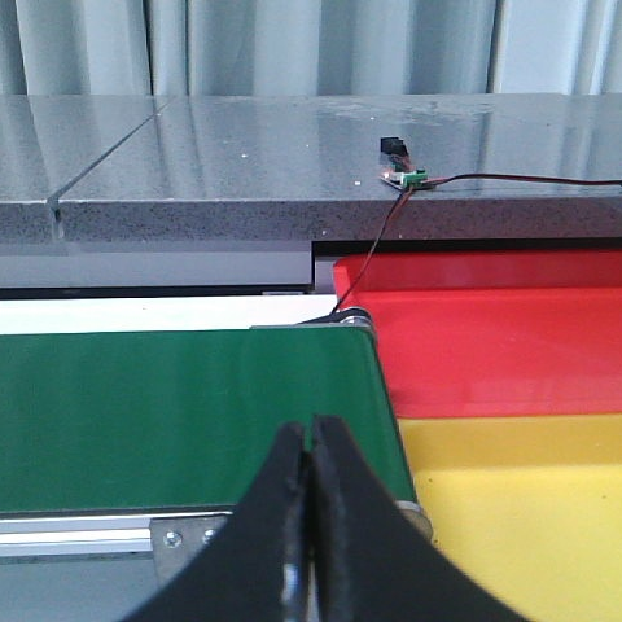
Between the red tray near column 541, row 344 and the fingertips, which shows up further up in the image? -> In the image, the red tray near column 541, row 344 appears further up.
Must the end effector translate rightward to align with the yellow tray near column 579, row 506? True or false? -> true
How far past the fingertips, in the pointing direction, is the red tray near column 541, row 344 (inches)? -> Something like 14.0 in.
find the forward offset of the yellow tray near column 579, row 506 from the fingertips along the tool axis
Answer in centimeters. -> About 18.1 cm along the axis.
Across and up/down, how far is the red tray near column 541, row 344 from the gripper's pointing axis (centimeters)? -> Shift 18.4 cm to the right and 14.0 cm down.
